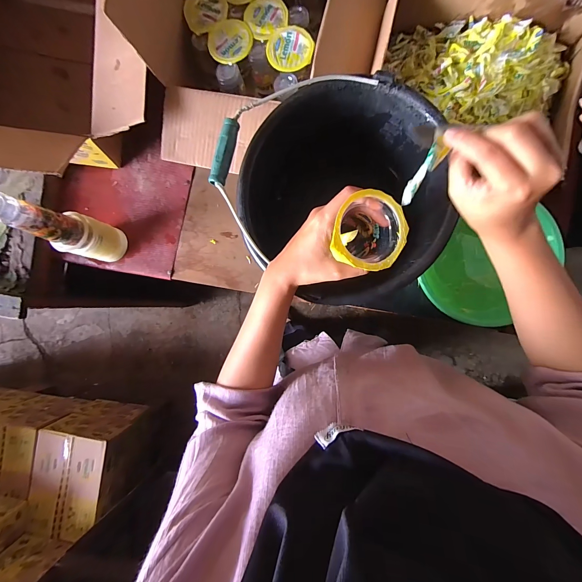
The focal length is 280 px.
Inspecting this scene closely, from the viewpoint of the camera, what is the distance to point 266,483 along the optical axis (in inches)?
8.47

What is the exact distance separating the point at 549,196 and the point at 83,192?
0.95 m

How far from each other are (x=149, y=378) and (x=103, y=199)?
2.955ft

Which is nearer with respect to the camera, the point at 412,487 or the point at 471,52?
the point at 412,487

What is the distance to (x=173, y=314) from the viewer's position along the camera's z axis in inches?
49.78

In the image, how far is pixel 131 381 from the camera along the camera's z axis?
4.081 feet

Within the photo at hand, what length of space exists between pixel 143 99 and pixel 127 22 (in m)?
0.09

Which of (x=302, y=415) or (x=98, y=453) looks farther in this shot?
(x=98, y=453)

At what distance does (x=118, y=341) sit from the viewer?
127.7 cm

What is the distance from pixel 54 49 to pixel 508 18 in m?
0.88

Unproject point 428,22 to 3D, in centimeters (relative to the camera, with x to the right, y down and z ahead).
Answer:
(25.5, -49.8, 52.3)

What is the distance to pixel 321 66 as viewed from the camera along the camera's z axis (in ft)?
1.51

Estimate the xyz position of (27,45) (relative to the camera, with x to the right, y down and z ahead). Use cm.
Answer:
(-53.8, -50.2, 57.6)

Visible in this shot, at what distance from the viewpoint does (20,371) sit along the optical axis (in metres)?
1.21

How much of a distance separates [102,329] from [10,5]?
3.526 feet

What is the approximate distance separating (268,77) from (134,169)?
1.115 feet

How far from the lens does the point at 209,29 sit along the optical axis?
0.48 meters

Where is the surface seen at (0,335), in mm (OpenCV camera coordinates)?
(-1363, 210, 1323)

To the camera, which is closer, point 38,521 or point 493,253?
point 493,253

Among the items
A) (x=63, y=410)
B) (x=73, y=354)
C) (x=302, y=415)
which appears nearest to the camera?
(x=302, y=415)

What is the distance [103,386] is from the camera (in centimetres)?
124.0

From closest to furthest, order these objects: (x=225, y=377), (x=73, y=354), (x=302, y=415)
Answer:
(x=302, y=415) < (x=225, y=377) < (x=73, y=354)

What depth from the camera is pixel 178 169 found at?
23.72 inches
